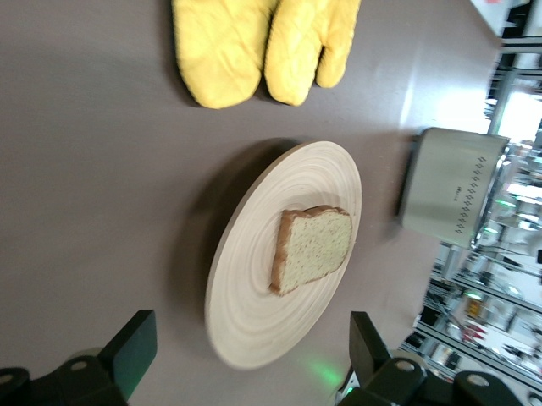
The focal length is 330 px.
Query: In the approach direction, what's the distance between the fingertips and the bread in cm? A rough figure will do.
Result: 28cm
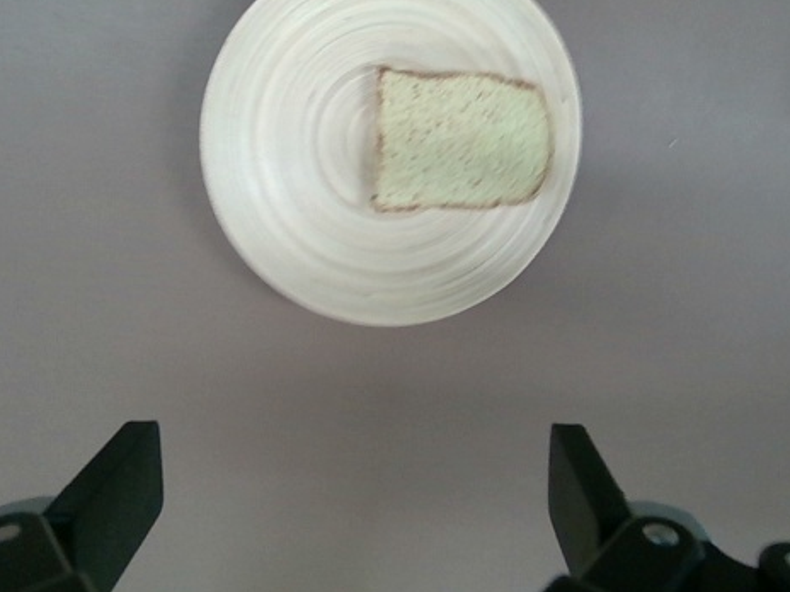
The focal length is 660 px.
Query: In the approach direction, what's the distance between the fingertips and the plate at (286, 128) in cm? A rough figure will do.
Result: 37cm
